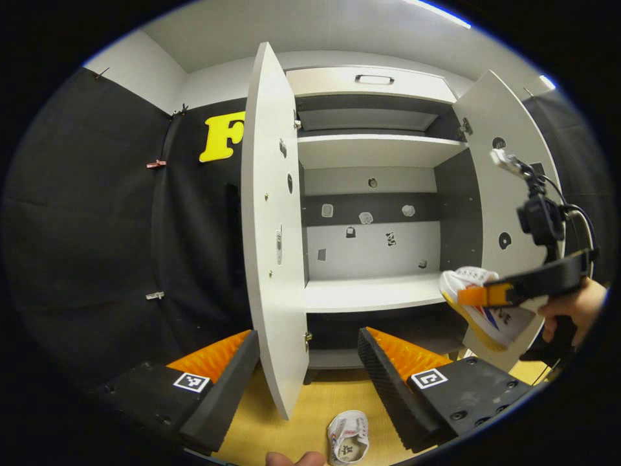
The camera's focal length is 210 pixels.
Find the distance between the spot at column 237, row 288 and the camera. Close to 909 millimeters.
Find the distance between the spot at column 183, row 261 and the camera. Close to 884 millimeters.
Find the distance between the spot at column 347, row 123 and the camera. Close to 644 millimeters.
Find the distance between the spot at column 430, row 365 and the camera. Close to 77 millimeters.
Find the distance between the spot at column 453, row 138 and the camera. Close to 452 millimeters.
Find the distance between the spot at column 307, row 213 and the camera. Close to 728 millimeters.
